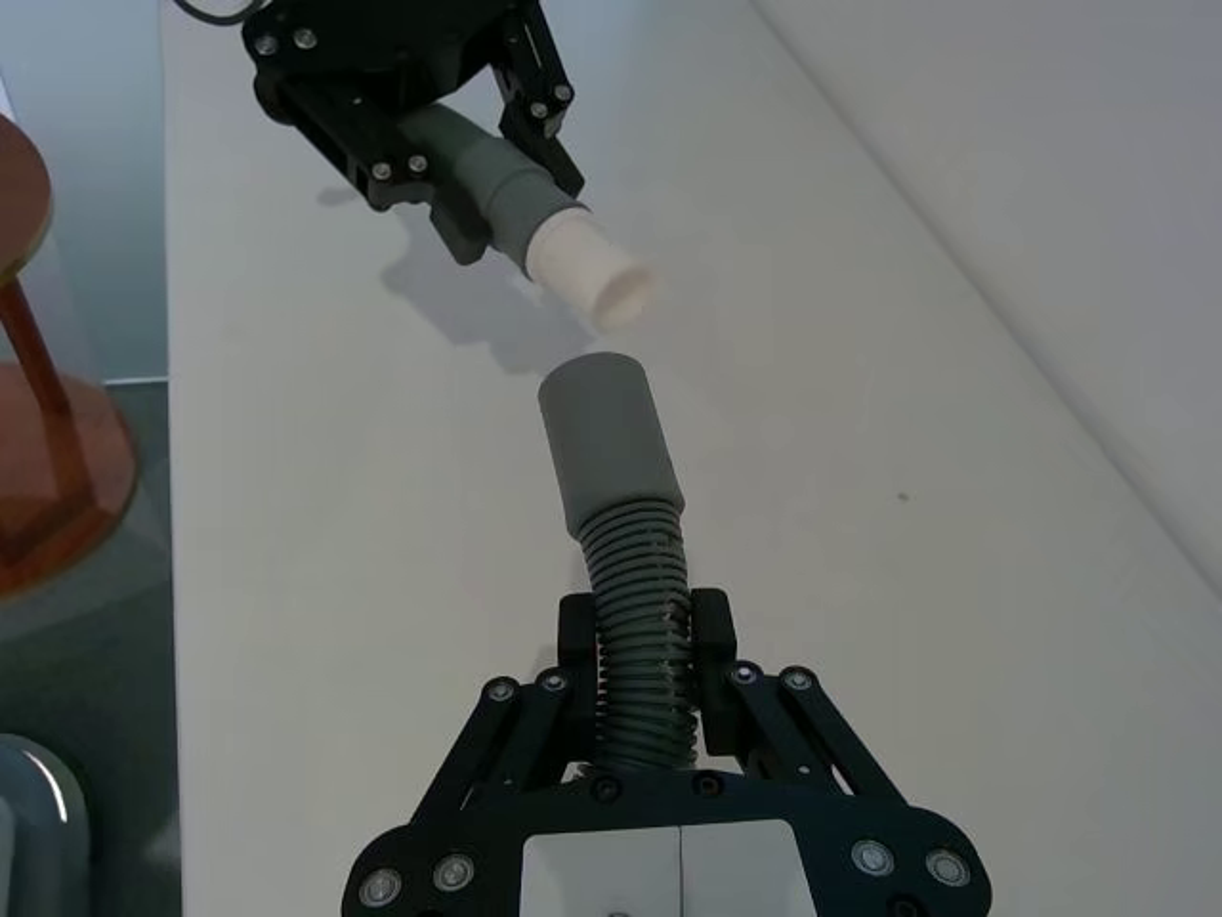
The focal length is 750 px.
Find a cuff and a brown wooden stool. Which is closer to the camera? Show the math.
Cuff: at (602, 446), depth ~ 16.3 cm
Brown wooden stool: at (48, 365), depth ~ 102.9 cm
Compare the depths: 16.3 < 102.9
Closer: cuff
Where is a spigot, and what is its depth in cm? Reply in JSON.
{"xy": [594, 274], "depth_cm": 19.9}
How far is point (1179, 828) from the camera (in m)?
0.306
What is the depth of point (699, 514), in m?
0.331
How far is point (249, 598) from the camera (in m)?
0.262
